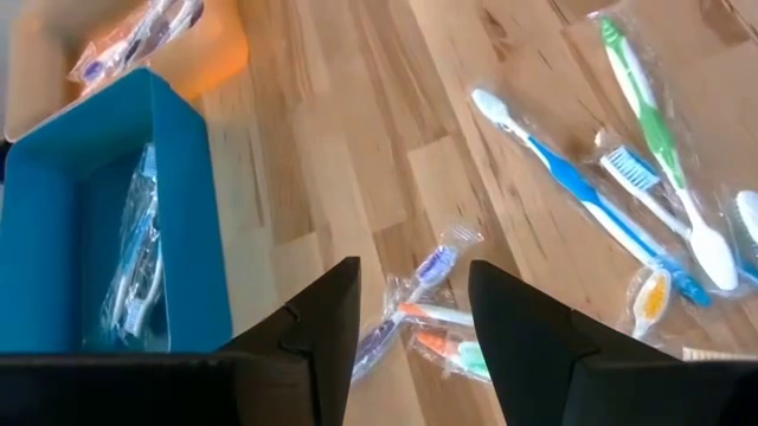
1. In which lateral direction, left or right, does the toothbrush at column 712, row 252 sit relative to the gripper?
right
2. After a 20 centimeters push forward along its pointing axis, is the end effector still shy of the toothbrush at column 712, row 252? Return a boolean.
false
